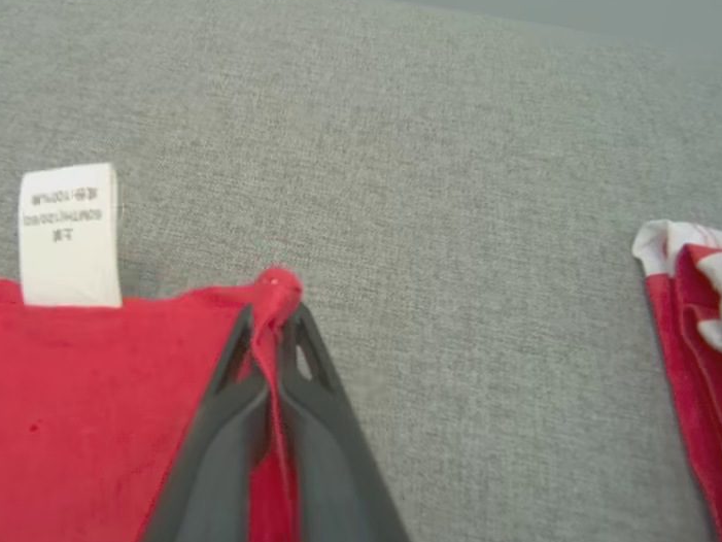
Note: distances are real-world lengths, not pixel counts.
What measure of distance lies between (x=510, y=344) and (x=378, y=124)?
0.294ft

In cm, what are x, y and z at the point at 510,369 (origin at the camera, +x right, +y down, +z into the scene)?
(3.9, 2.7, 14.8)

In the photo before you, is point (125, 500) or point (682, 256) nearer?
point (125, 500)

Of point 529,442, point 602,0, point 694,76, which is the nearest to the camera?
point 529,442

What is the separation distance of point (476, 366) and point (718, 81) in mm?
195

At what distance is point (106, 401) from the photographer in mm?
114

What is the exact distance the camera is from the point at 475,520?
126mm

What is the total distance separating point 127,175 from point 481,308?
0.117m

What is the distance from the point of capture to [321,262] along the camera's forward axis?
153 millimetres

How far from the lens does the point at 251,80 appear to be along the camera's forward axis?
0.190 meters

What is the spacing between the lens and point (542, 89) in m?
0.220

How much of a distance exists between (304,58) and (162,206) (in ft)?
0.306

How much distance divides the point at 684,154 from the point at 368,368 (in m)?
0.155

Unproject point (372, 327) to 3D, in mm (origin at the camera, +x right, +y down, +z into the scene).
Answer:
(3, 16, 145)

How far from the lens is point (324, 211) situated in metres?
0.163

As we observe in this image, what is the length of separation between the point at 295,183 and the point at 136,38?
100mm

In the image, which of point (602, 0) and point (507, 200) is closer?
point (507, 200)

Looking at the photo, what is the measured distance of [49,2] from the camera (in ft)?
0.653

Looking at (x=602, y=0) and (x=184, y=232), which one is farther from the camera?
(x=602, y=0)

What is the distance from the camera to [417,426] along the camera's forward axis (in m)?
0.134

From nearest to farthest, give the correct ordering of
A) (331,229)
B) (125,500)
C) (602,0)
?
(125,500), (331,229), (602,0)

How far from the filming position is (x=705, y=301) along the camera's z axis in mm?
160

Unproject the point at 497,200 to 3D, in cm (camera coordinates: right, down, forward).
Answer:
(4.4, -2.3, 18.0)
